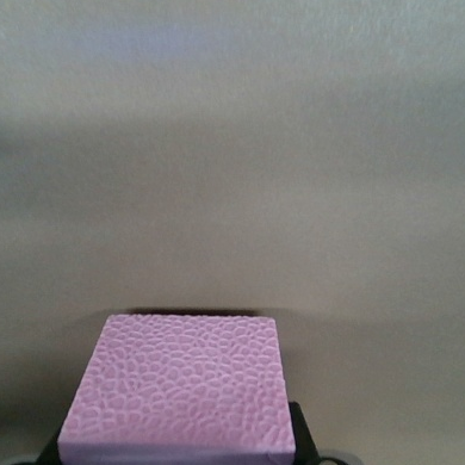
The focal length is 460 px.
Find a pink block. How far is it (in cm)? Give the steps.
Pixel: (175, 440)
Edges: (63, 425), (290, 425)
Apparent size = 290 − 63 = 227 px
Actual size ≈ 5.9 cm
Depth = focal length × actual size ÷ apparent size = 460 × 5.9 ÷ 227 = 12.0 cm
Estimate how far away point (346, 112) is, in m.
0.14
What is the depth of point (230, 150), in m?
0.15
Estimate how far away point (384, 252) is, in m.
0.16
